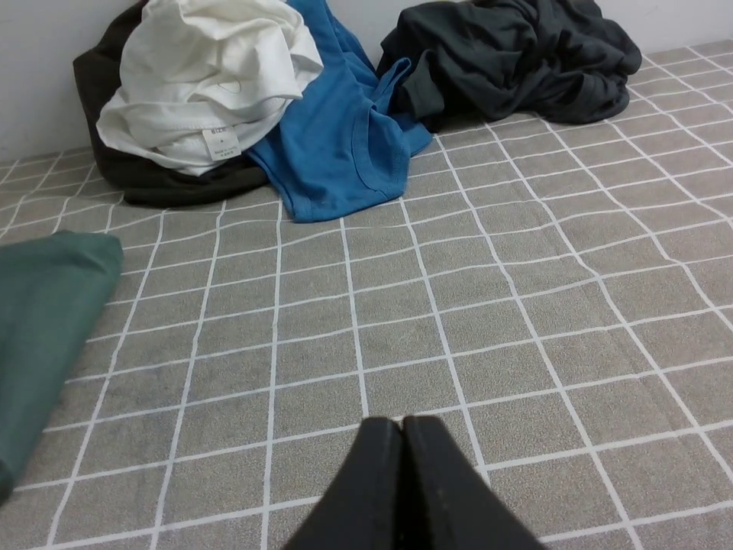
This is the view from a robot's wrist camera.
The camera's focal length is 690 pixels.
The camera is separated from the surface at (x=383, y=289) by 43 cm.
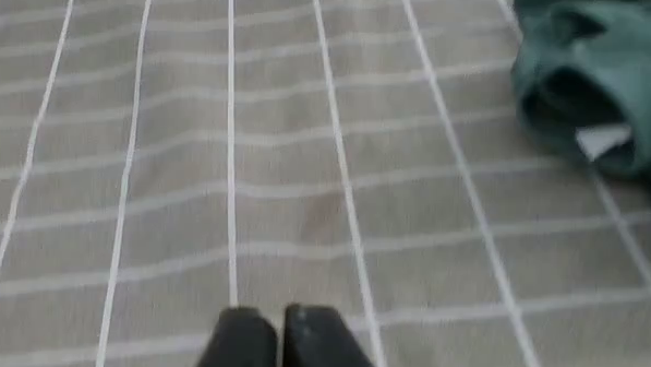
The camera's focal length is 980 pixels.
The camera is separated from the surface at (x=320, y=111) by 45 cm.
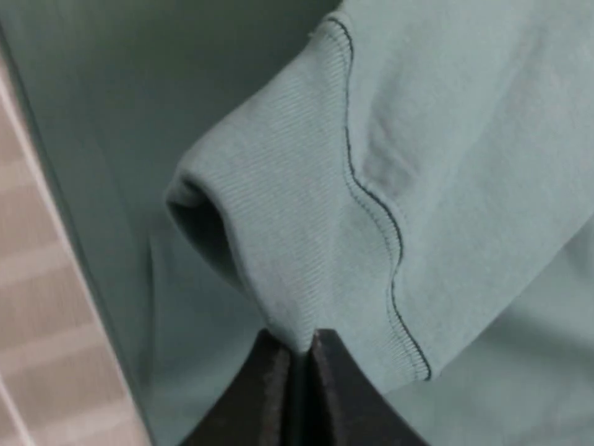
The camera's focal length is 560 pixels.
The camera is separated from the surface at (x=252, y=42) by 23 cm.
